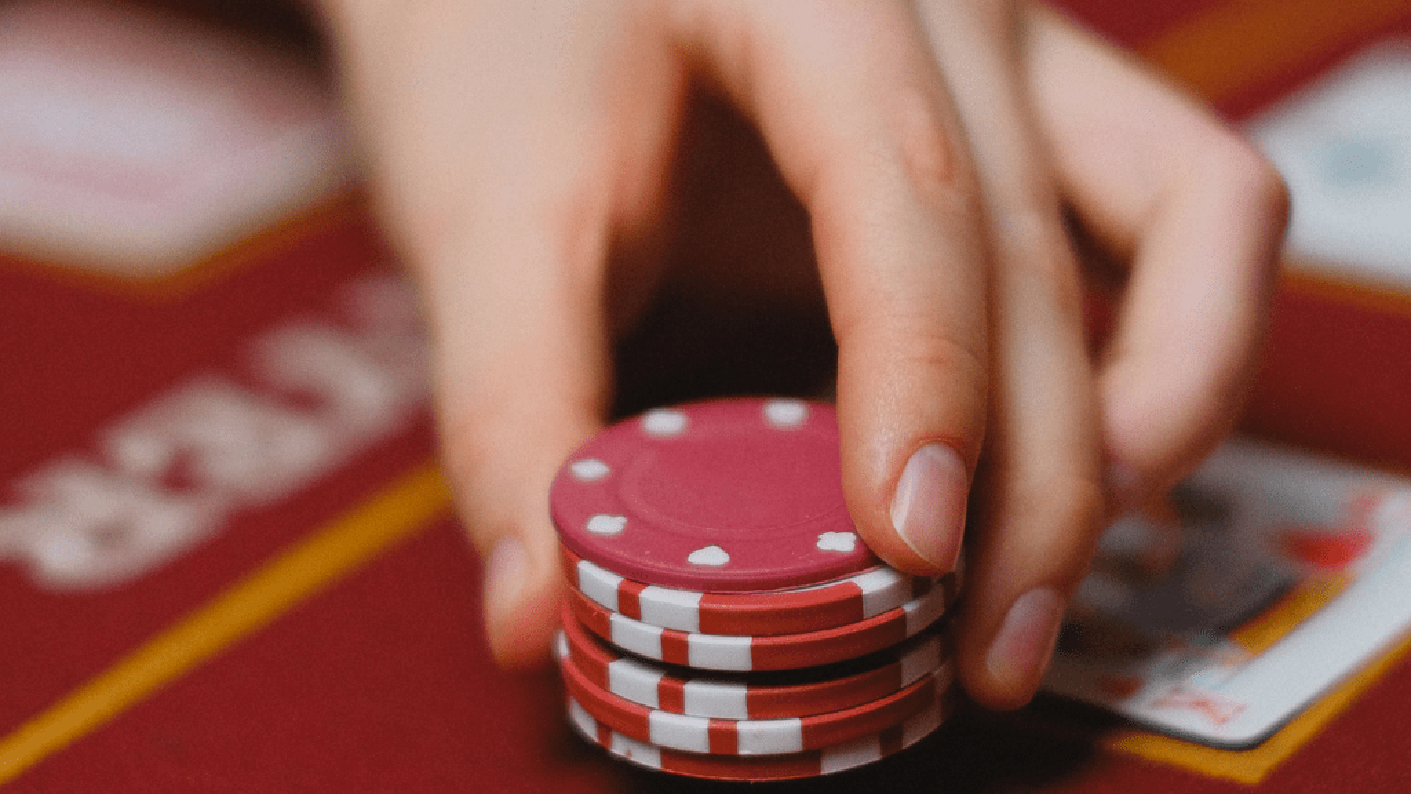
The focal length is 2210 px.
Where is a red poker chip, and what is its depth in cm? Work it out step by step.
Location: (753, 687)
Edge pixels: (561, 656), (947, 665)
Size in the image = √((947 − 561)² + (665 − 656)²) = 386 px
Physical size ≈ 3.9 cm
Distance from the camera = focal length × physical size / size in the image = 2210 × 3.9 / 386 = 22.3 cm
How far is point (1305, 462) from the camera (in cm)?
30.8
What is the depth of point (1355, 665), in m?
0.26
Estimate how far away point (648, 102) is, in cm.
28.9
